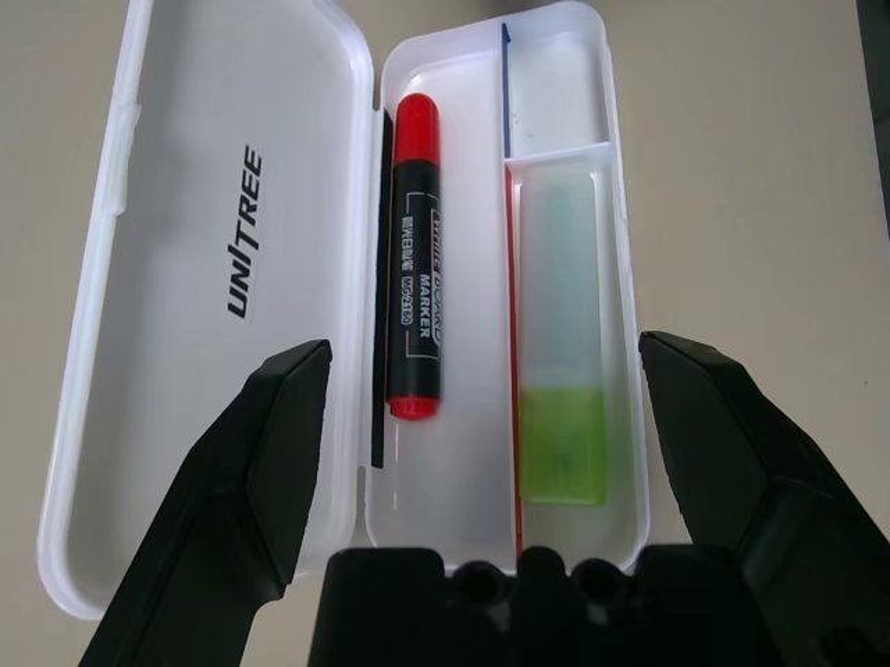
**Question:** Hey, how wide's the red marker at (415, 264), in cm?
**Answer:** about 1.8 cm

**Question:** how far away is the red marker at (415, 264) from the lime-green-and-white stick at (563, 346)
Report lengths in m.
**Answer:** about 0.058 m

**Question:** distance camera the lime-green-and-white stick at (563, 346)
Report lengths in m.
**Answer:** about 0.178 m

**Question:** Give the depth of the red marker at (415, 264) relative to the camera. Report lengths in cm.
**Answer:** about 19.0 cm

